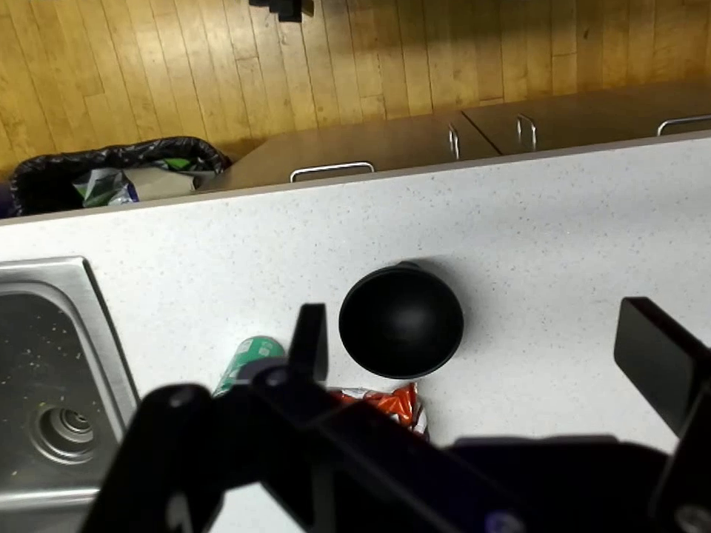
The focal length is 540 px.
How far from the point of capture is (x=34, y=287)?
2.010 ft

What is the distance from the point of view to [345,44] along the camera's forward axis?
4.228 ft

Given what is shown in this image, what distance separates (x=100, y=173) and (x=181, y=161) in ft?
0.544

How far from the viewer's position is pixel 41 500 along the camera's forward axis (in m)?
0.885

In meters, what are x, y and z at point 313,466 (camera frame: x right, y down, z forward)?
(-0.007, 0.036, 0.098)

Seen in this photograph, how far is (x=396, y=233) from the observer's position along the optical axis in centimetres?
55.6

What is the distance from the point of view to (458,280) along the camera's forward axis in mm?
571

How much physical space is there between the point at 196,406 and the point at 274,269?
479 millimetres

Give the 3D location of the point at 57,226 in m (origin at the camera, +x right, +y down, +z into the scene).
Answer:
(-0.316, -0.042, 0.583)

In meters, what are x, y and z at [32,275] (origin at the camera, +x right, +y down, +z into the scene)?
(-0.356, 0.010, 0.607)

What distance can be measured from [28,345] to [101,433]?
0.580ft

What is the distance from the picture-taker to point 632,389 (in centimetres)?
60.5

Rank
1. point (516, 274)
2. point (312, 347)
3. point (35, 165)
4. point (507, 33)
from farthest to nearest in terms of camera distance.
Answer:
1. point (507, 33)
2. point (35, 165)
3. point (516, 274)
4. point (312, 347)

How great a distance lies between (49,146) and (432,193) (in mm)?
1289

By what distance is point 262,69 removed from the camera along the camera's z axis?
1.327m

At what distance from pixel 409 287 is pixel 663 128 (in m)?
0.354

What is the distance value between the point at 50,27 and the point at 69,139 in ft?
0.889

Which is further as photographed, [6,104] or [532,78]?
[6,104]

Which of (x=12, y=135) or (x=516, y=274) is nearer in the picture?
(x=516, y=274)

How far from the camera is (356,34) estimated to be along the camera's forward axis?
4.193 ft

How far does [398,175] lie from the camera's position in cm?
53.7

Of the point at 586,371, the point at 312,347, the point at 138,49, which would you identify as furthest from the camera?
the point at 138,49

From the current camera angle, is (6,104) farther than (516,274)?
Yes
